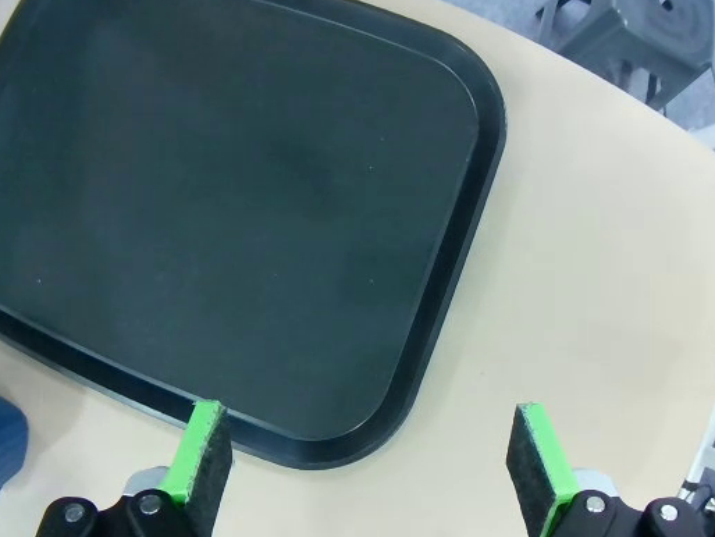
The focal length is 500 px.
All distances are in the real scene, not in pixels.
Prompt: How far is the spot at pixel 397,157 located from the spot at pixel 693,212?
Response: around 21.8 cm

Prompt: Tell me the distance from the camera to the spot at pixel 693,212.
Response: around 30.2 cm

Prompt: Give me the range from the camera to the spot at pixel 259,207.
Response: around 28.1 cm

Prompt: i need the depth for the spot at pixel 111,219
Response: around 27.6 cm

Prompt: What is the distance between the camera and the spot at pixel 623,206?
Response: around 29.8 cm

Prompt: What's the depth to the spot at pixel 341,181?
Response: around 28.4 cm

